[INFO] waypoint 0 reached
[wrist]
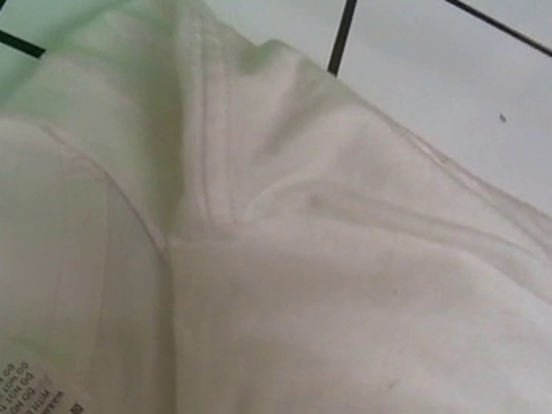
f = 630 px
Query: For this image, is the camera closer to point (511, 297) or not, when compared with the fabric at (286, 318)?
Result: No
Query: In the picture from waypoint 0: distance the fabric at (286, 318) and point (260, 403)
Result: About 1.0 in
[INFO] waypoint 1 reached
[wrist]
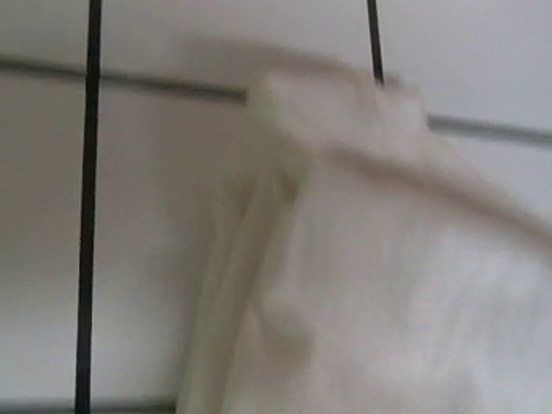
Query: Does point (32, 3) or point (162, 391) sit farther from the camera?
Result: Point (32, 3)
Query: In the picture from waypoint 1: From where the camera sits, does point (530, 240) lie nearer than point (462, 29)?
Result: Yes
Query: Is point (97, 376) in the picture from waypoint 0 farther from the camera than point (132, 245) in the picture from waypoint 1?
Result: No
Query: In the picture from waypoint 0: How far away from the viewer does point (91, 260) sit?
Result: About 6.2 in
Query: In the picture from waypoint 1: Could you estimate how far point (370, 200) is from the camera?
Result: About 6.8 in
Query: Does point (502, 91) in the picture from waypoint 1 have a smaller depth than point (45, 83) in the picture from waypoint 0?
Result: No
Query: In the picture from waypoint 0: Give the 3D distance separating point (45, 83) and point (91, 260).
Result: About 2.1 in
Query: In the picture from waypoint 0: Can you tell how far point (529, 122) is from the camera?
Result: About 9.4 in
